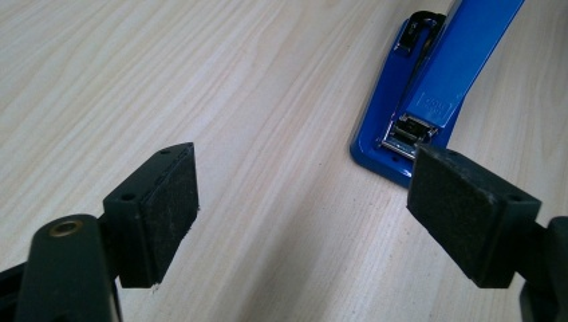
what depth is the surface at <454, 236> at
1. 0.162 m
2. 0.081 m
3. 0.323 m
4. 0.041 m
2. 0.081 m
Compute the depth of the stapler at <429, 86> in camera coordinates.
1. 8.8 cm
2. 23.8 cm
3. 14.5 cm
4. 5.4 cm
3. 14.5 cm
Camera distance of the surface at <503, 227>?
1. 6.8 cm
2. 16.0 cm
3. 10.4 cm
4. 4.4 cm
1. 6.8 cm
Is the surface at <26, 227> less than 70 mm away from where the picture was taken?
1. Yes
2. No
2. No
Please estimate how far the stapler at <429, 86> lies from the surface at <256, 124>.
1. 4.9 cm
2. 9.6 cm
2. 9.6 cm
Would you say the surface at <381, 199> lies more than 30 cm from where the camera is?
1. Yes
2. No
2. No
